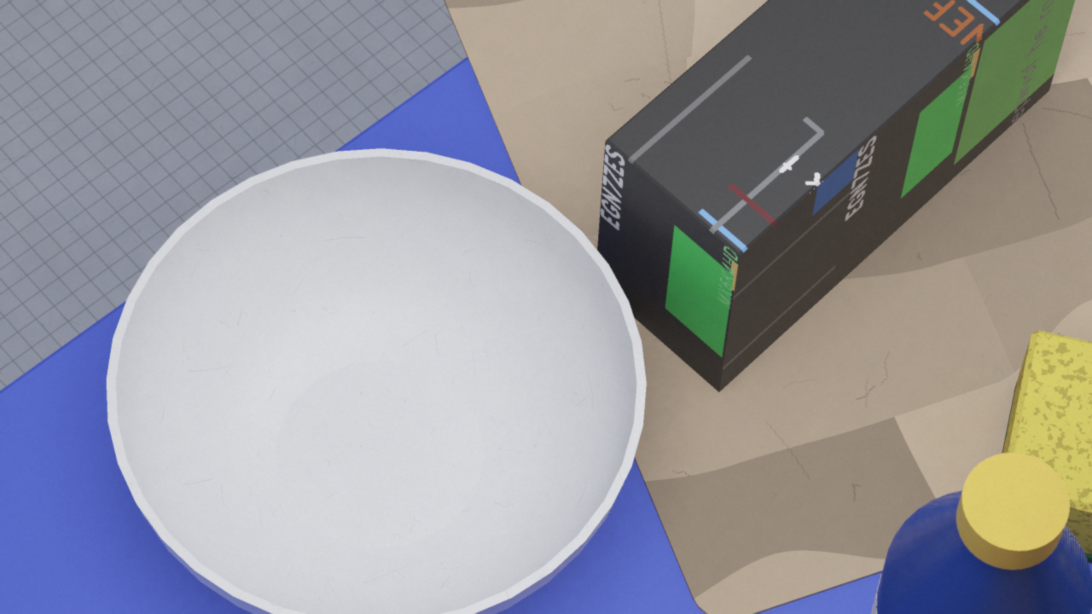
1. Work out how far the bowl at column 376, row 389 is from the camera's viewpoint. Measure in inches. Roughly is fine.
48 in
2. Work out how far pixel column 328, row 314 is from the camera's viewpoint. Measure in inches. Roughly is fine.
48 in
3. Work out how far pixel column 508, row 541 is from the camera's viewpoint. Measure in inches. Roughly is fine.
46 in
4. Work out how far pixel column 794, row 251 is from the camera's viewpoint. Measure in inches. Roughly is fine.
46 in
5. Work out how far pixel column 676, row 50 is from the camera's viewpoint. Measure in inches. Roughly is fine.
50 in
6. Work out how far pixel column 257, row 431 is from the camera's viewpoint. Measure in inches. Roughly is fine.
47 in
7. Length of the straight line joining pixel column 676, row 50 and pixel column 328, row 314 in inches? Roughly is fine.
7 in
8. I want to know how far pixel column 234, row 429 is from the camera. Measure in inches. Roughly is fine.
47 in
